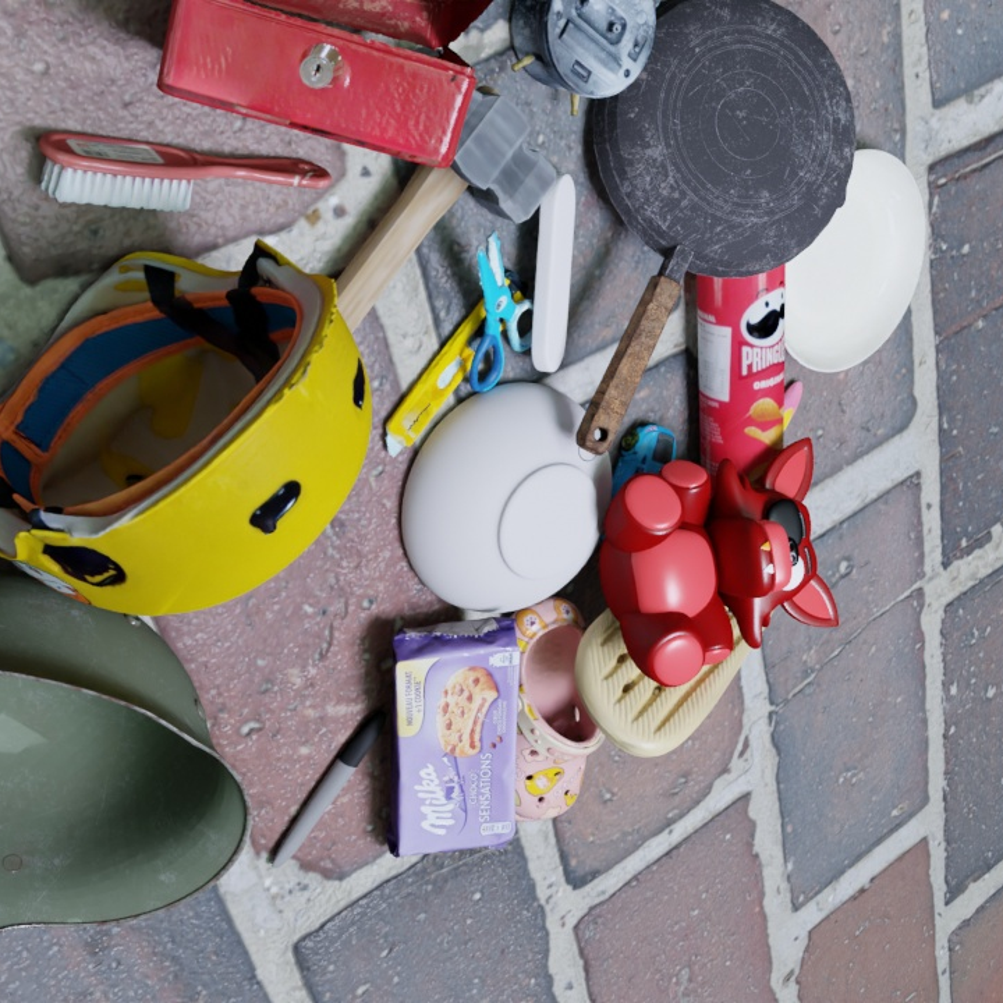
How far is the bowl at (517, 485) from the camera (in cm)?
92.9
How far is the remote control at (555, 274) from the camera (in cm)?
89.0
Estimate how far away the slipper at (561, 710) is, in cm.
100.9
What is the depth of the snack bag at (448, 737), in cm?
95.7
